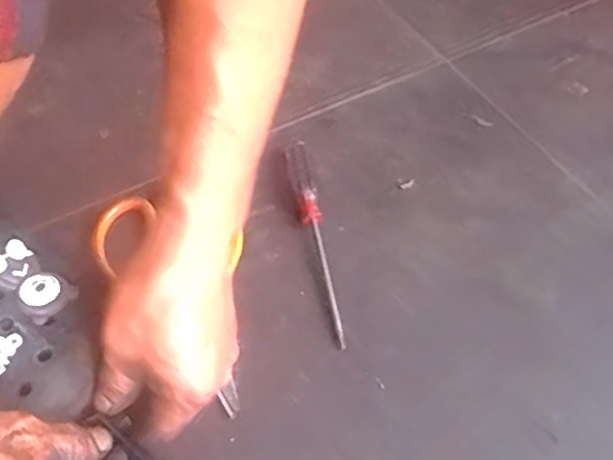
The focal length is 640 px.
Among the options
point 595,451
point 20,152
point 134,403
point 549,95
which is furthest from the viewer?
point 549,95

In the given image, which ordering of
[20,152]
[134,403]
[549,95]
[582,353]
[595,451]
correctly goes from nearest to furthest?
[134,403] < [595,451] < [582,353] < [20,152] < [549,95]

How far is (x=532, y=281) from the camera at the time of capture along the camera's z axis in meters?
0.464

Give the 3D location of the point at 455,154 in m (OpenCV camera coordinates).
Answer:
(0.117, -0.060, 0.527)

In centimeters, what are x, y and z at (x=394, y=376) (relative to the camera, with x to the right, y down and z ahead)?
(5.4, 9.2, 40.8)

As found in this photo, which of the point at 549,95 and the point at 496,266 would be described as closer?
the point at 496,266

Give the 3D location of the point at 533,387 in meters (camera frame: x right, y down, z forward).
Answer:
(0.140, 0.098, 0.417)

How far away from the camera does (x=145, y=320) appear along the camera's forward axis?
0.304 meters

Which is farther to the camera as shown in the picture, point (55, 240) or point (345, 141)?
point (345, 141)

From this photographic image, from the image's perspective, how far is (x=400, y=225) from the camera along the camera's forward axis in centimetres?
47.9

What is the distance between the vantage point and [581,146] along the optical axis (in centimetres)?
53.8

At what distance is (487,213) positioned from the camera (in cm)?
49.1

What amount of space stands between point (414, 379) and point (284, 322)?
0.290 feet

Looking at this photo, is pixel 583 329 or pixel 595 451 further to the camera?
pixel 583 329

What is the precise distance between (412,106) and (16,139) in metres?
0.330

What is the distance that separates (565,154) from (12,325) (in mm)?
429

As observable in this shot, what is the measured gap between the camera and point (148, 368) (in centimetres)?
31.0

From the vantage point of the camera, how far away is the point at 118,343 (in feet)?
1.013

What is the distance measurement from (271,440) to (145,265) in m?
0.142

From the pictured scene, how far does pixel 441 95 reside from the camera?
56.5 centimetres

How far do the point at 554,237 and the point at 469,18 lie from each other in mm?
248

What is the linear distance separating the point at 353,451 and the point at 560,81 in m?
0.383

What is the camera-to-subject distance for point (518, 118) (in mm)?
553
